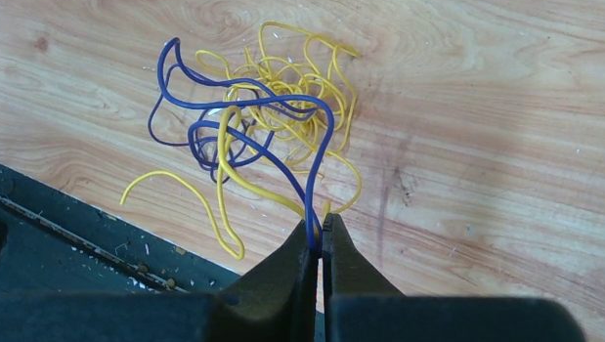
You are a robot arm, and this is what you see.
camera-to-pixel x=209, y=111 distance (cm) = 30
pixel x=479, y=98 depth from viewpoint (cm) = 22
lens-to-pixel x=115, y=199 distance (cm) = 34
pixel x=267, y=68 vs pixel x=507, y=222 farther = pixel x=267, y=68
